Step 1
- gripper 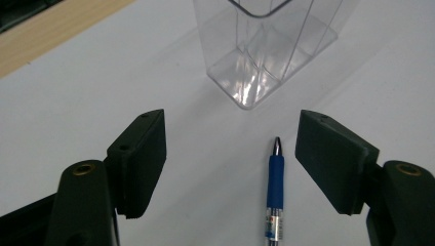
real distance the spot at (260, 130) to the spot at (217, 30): 8.4 cm
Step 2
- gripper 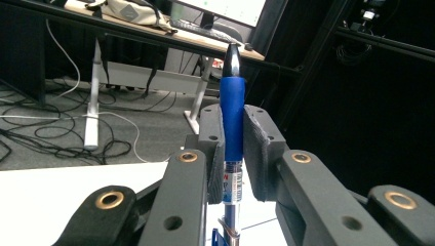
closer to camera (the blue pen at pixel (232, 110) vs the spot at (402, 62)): the blue pen at pixel (232, 110)
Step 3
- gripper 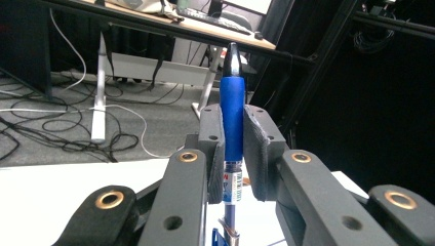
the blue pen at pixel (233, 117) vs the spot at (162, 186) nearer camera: the spot at (162, 186)
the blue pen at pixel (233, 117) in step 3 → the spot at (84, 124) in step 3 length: 147.0 cm
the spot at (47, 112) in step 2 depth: 140.8 cm
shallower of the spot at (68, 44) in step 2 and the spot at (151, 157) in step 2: the spot at (151, 157) in step 2
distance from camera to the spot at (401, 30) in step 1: 21.3 cm
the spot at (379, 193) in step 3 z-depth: 6.1 cm
